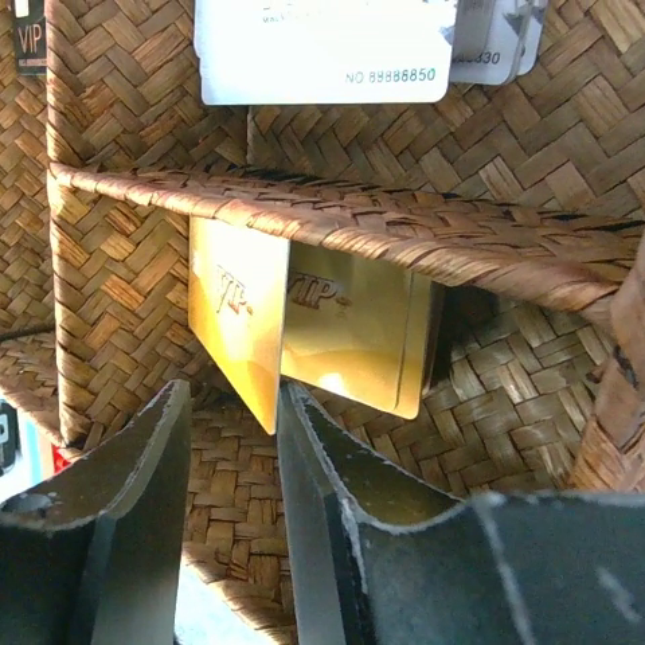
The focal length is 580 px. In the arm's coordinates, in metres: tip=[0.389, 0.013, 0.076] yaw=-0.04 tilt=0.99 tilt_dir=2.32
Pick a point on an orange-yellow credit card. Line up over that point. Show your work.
Orange-yellow credit card: at (239, 258)
Going straight down, the gripper lands at: (321, 362)
Gap right in the image ≈ -0.015 m
Gap up in the image ≈ 0.031 m
Image right, in the arm's axes = (cos(yaw), sin(yaw)) = (cos(-0.04), sin(-0.04)) = (0.999, -0.040)
Image up, in the arm's axes = (-sin(yaw), cos(yaw)) = (0.040, 0.999)
Move = gap right × image right + gap up × image up = -0.015 × (0.999, -0.040) + 0.031 × (0.040, 0.999) = (-0.014, 0.032) m
New position = tip + move = (0.389, 0.013) + (-0.014, 0.032) = (0.375, 0.045) m
Length of the move = √((-0.014)² + 0.032²) = 0.035 m
Lined up before the move (within 0.02 m)? 0.035 ≥ 0.02, so no
